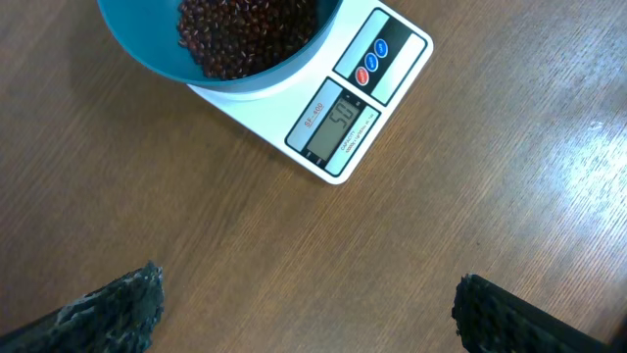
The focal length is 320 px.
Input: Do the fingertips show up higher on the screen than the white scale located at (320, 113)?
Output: no
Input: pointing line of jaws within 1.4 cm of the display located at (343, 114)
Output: no
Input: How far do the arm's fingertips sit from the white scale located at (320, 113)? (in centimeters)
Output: 19.6 cm
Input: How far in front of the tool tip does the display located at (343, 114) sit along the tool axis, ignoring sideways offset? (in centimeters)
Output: 19.5 cm
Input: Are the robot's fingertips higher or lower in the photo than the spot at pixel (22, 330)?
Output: higher
